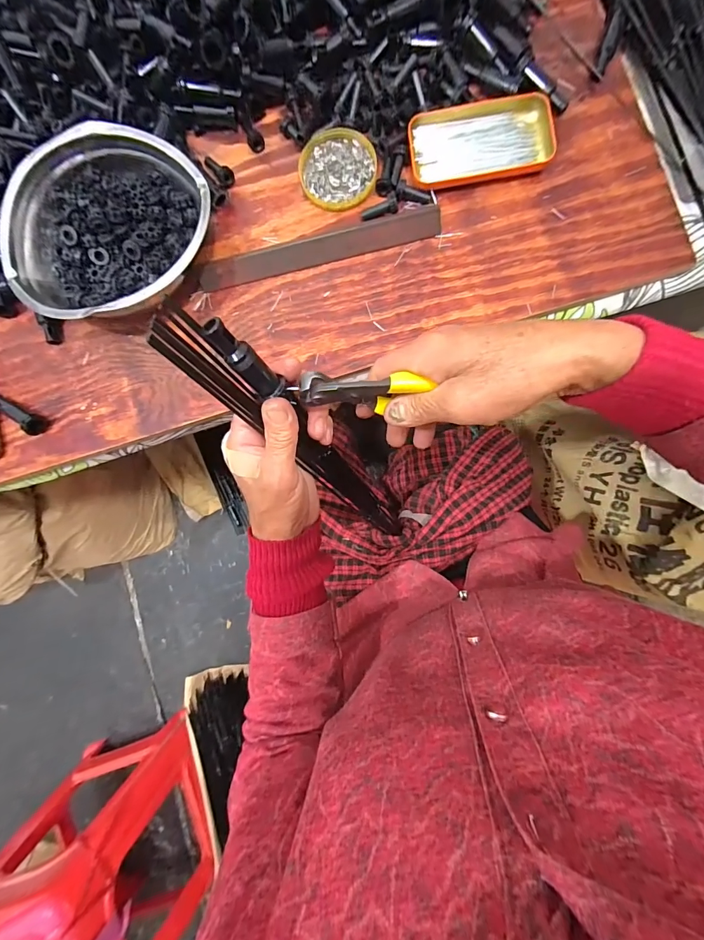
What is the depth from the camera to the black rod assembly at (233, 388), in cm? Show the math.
Edges: (150, 324), (400, 528)
True span across the line of sight ≈ 28.9 cm
Span in pixels = √((400 - 150)² + (528 - 324)²) = 323 px
Focal length ≈ 380 px
Depth = focal length · true span / span in pixels = 380 · 28.9 / 323 = 34.0 cm
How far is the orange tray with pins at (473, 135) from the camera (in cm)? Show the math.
Edges: (409, 154), (555, 128)
True span across the line of sight ≈ 15.5 cm
Span in pixels = √((555 - 409)² + (154 - 128)²) = 148 px
Depth = focal length · true span / span in pixels = 380 · 15.5 / 148 = 39.8 cm
